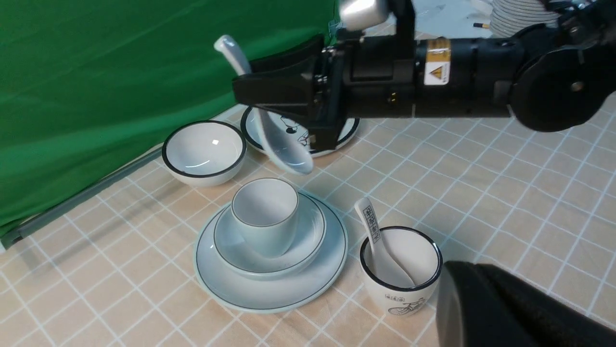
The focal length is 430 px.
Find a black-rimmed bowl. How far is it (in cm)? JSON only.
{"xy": [205, 152], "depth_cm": 62.5}
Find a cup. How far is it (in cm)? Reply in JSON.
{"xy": [264, 212], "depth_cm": 48.7}
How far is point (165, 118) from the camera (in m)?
0.683
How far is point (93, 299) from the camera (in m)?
0.488
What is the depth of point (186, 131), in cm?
61.4
